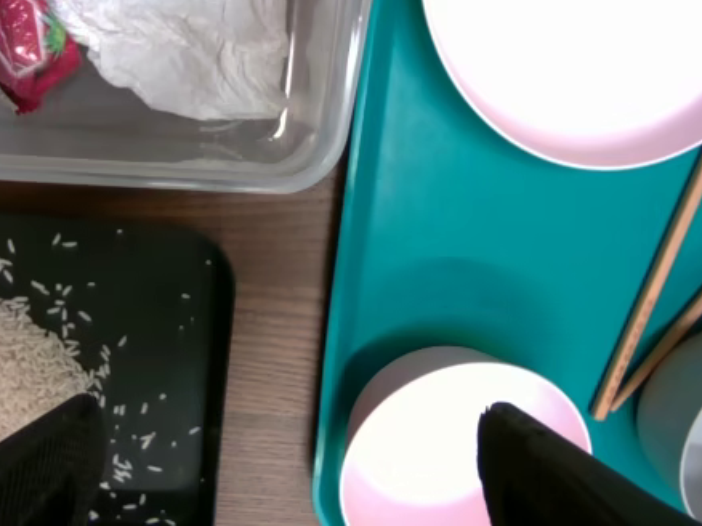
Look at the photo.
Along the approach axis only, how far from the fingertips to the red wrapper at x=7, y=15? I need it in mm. 144 mm from the fingertips.
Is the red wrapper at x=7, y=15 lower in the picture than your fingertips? No.
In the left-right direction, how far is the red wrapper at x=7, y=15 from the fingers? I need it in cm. From here, 11 cm to the left.
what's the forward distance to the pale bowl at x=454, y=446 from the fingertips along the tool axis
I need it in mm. 136 mm.
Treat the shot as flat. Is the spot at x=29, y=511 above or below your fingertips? The spot at x=29, y=511 appears below the fingertips in the shot.
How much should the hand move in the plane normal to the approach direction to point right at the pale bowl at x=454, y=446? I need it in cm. It's 9 cm to the right and 16 cm down in the gripper's frame.
